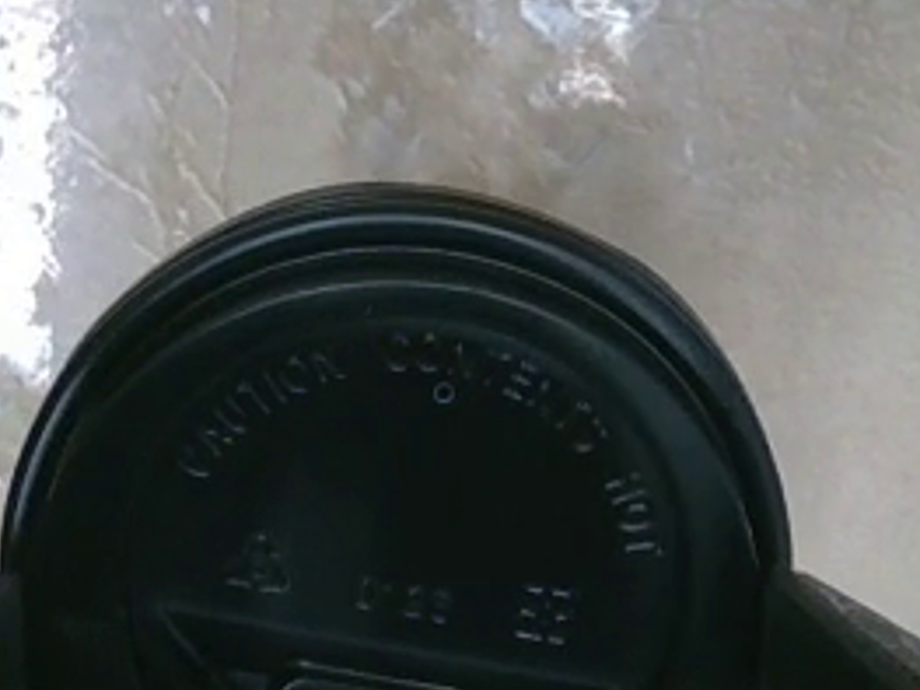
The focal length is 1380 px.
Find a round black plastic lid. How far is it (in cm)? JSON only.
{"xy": [397, 576], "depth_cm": 14.4}
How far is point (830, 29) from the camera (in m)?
0.227
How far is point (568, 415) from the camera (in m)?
0.137
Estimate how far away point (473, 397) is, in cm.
13.7
